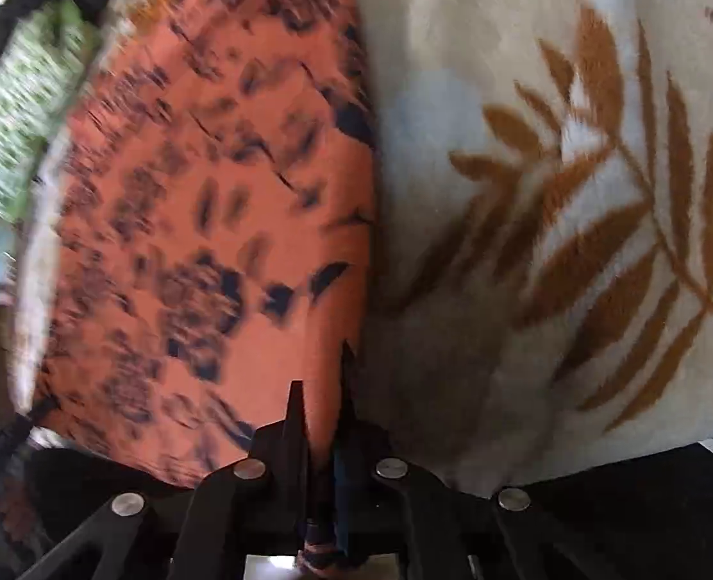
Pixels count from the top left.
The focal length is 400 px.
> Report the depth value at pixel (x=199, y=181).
21.7cm
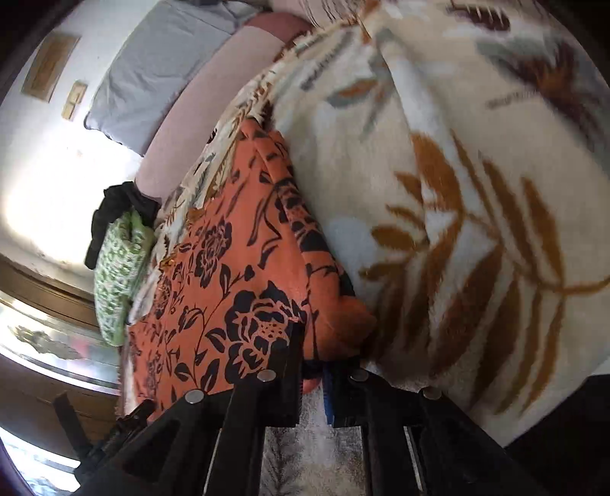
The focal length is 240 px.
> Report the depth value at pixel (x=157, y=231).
65.5cm
